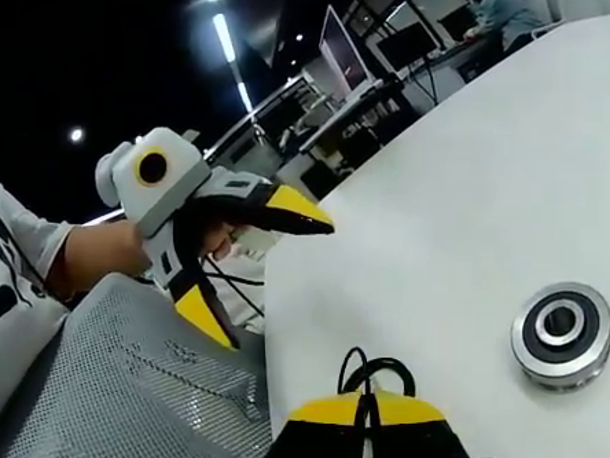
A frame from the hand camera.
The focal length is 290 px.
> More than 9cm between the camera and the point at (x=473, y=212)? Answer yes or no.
Yes.
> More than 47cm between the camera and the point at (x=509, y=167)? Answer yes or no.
No.
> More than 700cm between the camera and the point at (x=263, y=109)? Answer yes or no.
No.
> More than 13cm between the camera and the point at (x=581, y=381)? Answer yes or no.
No.
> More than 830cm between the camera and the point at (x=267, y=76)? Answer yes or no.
No.
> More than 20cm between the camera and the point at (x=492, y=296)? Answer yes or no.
No.
